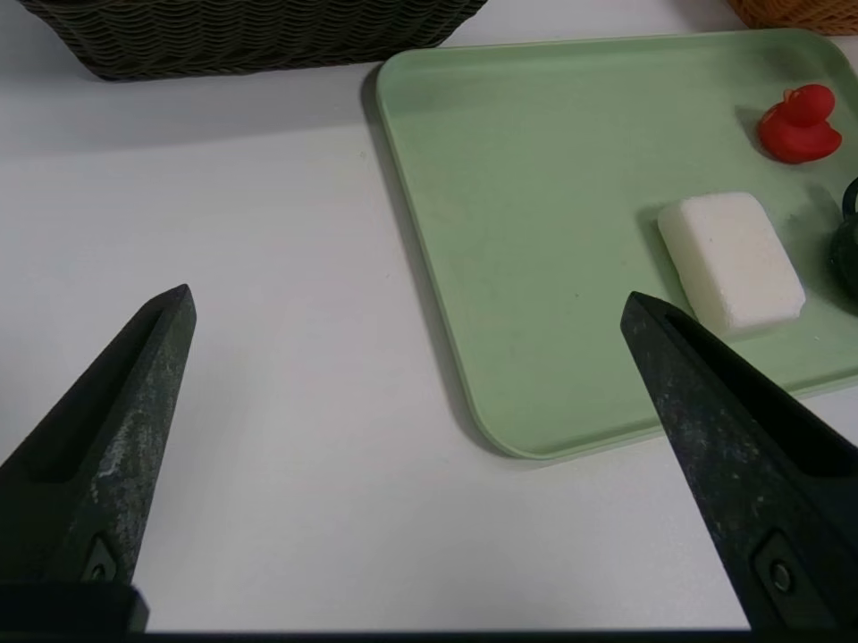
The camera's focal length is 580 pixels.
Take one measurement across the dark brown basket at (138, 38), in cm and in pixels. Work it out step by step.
True span ≈ 22.3 cm
Opposite edges: (63, 39), (442, 39)
Apparent span = 442 - 63 = 379 px
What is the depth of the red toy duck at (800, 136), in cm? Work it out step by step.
True span ≈ 4.9 cm
Opposite edges: (790, 90), (806, 162)
Apparent span = sqrt((806 - 790)^2 + (162 - 90)^2) = 74 px
Distance = focal length * true span / apparent span = 580 * 4.9 / 74 = 38.4 cm
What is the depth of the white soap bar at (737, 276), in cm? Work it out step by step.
True span ≈ 8.5 cm
Opposite edges: (705, 196), (759, 329)
Apparent span = sqrt((759 - 705)^2 + (329 - 196)^2) = 144 px
Distance = focal length * true span / apparent span = 580 * 8.5 / 144 = 34.2 cm
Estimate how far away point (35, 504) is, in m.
0.07
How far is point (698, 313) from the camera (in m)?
0.34
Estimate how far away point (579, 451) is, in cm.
29.3
